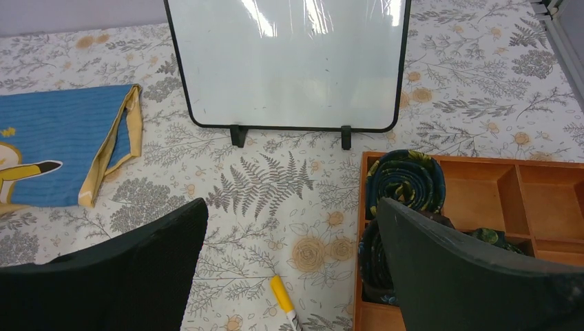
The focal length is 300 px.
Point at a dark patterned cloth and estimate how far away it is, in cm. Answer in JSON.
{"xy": [404, 175], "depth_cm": 35.3}
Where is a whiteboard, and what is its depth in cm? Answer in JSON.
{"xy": [290, 63], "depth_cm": 37.9}
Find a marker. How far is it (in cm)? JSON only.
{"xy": [276, 285], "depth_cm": 34.4}
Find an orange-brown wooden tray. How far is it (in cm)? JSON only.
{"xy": [516, 196], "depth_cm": 32.9}
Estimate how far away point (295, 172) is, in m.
0.420
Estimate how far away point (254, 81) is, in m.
0.400
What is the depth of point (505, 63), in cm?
45.8
